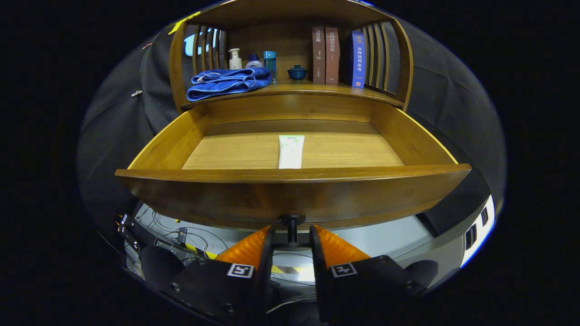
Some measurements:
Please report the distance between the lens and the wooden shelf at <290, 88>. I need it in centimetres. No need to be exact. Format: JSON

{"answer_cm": 27}

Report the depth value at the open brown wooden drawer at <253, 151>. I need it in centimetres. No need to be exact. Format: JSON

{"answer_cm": 29}

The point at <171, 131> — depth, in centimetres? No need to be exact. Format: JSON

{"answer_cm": 22}

